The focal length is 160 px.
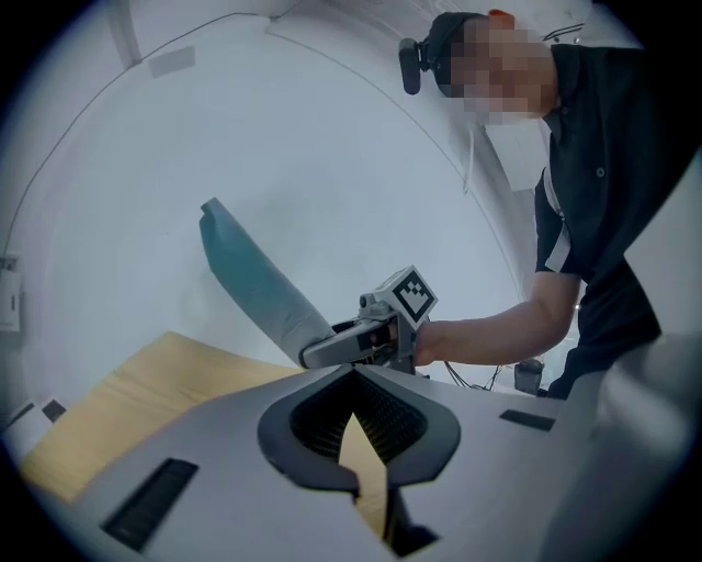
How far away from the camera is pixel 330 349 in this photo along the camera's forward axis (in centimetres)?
16.5

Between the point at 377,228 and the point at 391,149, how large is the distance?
439mm

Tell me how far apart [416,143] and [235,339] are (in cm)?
125.9

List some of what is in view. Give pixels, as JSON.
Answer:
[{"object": "umbrella", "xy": [255, 284]}]

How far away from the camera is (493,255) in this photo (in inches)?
52.99

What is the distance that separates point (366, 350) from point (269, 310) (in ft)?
0.40

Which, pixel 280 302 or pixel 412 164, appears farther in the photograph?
pixel 412 164

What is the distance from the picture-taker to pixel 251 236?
1.402 feet

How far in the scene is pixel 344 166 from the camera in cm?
56.1

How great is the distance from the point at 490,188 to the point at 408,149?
4.832 ft

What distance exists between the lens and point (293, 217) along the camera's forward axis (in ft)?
1.59

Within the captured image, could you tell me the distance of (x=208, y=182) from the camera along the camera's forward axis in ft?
1.14

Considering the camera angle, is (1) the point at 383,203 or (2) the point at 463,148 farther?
(2) the point at 463,148

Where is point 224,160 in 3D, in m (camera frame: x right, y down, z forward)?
(-0.385, -0.364, 0.360)

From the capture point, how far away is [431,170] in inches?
32.42

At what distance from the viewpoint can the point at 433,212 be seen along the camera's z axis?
2.695ft

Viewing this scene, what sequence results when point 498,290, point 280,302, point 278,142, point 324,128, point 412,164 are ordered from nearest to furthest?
point 280,302 < point 278,142 < point 324,128 < point 412,164 < point 498,290

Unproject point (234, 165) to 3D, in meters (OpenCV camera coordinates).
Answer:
(-0.356, -0.352, 0.378)
